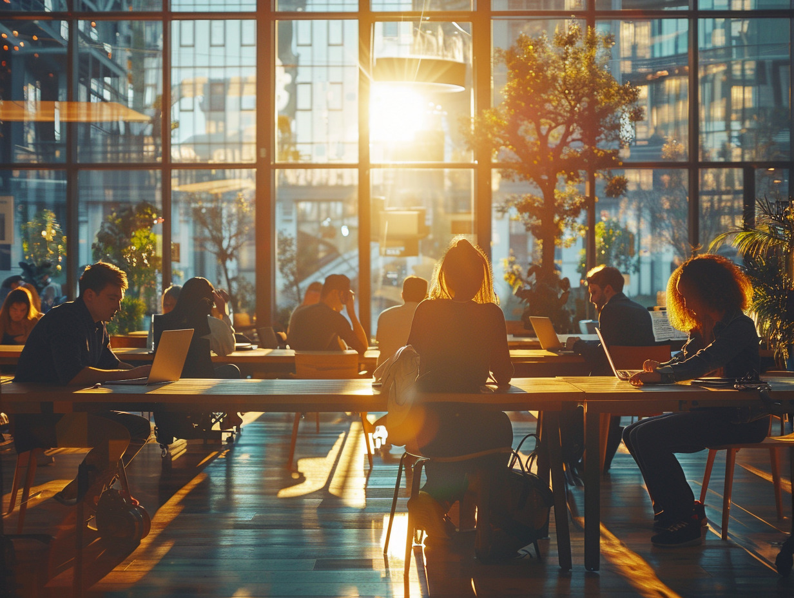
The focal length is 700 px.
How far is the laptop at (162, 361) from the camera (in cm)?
311.5
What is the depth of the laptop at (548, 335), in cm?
493.6
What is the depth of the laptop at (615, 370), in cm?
333.2
